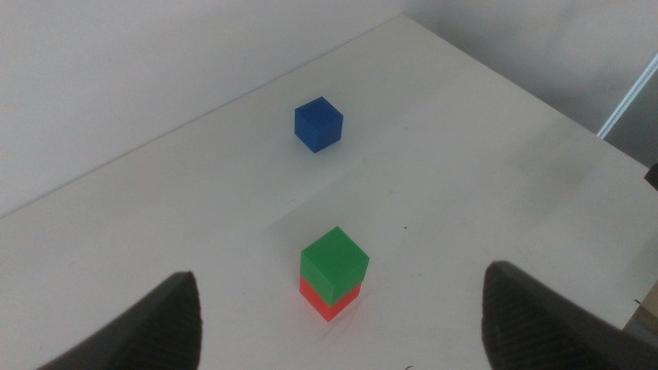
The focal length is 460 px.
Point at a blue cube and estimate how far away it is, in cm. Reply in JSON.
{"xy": [319, 117], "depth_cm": 68.6}
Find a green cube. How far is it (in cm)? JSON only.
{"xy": [334, 260], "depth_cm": 48.2}
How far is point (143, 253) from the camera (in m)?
0.594
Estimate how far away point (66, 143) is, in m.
0.591
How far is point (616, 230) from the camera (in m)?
0.632
